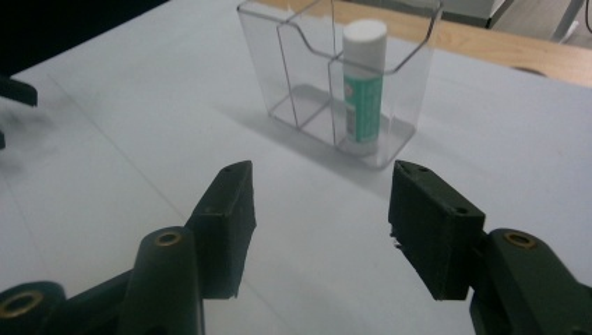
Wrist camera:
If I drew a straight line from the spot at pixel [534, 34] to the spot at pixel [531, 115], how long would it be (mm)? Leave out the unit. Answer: 1589
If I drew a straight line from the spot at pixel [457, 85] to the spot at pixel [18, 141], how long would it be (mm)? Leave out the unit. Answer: 460
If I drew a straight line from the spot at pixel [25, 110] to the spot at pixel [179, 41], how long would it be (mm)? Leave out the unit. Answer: 208
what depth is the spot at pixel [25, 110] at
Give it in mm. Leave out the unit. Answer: 368
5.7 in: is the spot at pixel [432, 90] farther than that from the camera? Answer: yes
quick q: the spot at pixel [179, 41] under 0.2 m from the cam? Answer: no
